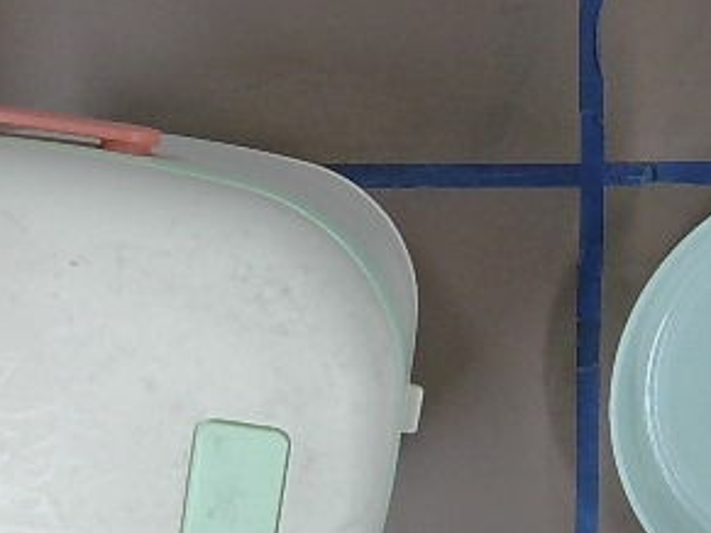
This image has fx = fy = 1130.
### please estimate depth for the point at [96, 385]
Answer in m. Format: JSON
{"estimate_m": 0.314}

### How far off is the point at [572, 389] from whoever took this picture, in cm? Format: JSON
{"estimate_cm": 48.6}

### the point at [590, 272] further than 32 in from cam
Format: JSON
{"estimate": false}

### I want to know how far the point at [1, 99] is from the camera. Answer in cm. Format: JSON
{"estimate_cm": 49.8}

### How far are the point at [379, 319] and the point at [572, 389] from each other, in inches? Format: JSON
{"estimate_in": 7.5}

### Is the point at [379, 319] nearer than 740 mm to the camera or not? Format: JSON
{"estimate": true}

